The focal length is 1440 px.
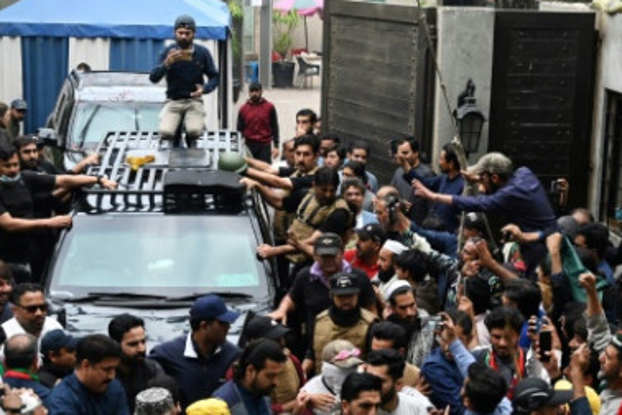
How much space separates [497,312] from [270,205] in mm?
4269

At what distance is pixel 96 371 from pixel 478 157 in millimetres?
8995

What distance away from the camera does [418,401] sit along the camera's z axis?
7.06 meters

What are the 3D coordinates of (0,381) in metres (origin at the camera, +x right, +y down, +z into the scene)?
(-1.40, 0.78, 6.42)

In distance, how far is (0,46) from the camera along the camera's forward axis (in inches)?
769

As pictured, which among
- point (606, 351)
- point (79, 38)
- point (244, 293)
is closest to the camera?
point (606, 351)

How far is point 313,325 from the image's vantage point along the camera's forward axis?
9399 millimetres

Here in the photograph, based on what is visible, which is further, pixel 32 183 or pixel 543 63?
pixel 543 63

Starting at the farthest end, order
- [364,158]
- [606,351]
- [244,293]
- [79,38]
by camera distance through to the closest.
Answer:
[79,38]
[364,158]
[244,293]
[606,351]

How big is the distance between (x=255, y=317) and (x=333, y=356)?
4.79 ft

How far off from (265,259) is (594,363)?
2.98 meters

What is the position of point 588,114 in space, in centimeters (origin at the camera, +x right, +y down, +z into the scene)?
(297, -99, 1567)

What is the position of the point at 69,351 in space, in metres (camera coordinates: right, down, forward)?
(-1.31, 0.78, 7.72)

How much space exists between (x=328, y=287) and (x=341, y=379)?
2.15 metres

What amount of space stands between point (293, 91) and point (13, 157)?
23978 millimetres

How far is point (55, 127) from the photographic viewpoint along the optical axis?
1651 cm

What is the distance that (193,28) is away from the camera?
13019mm

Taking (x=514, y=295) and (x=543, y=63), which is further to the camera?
(x=543, y=63)

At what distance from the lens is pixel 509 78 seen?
51.4 feet

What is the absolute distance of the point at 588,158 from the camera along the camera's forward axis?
15715 millimetres

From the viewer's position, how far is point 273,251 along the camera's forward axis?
10.3 metres

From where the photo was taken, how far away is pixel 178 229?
34.3ft
